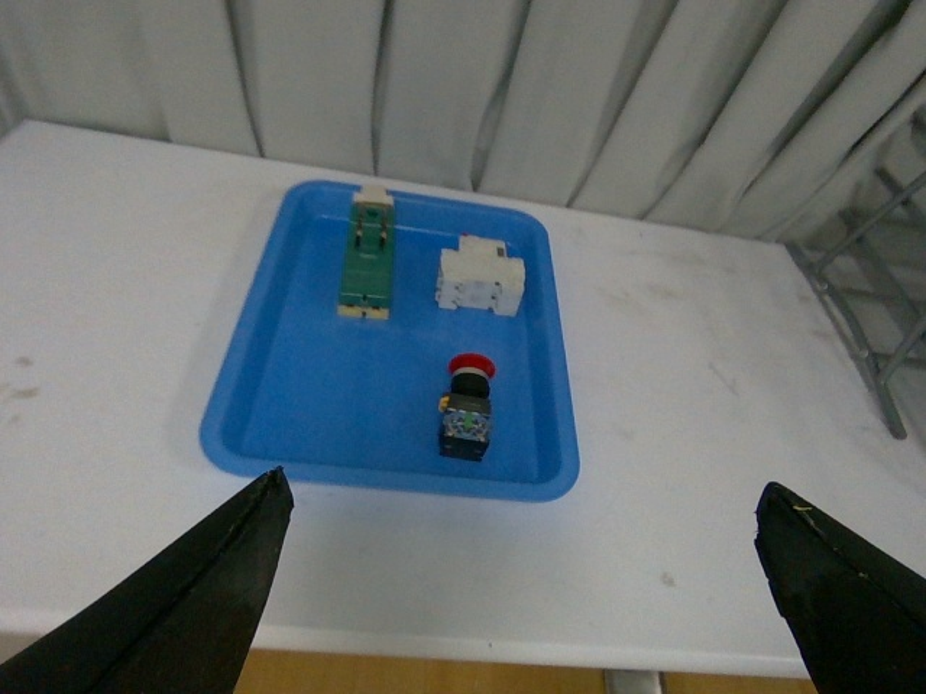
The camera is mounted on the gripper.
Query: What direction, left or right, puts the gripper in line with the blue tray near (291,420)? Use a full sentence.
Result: To reach the blue tray near (291,420), the hand has to go left.
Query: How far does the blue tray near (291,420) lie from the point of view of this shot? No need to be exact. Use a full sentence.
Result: The estimated depth of the blue tray near (291,420) from the camera is 422 mm.
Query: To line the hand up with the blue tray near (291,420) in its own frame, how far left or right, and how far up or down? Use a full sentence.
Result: To line the gripper up with the blue tray near (291,420) in its own frame, it should move 133 mm to the left and 183 mm down.
